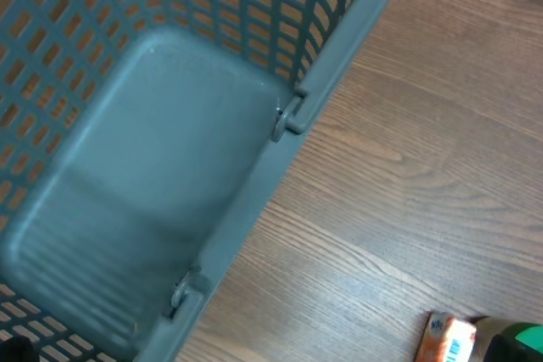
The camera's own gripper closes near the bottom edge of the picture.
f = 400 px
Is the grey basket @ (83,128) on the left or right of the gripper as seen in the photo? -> left
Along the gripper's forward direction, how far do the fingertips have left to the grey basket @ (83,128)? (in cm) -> 39.3 cm
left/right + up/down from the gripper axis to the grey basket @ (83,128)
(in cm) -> left: 19.5 cm; down: 3.5 cm
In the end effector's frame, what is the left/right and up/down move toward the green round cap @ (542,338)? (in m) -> right: 0.263 m; down: 0.176 m
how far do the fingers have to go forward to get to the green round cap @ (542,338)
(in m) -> 0.197 m
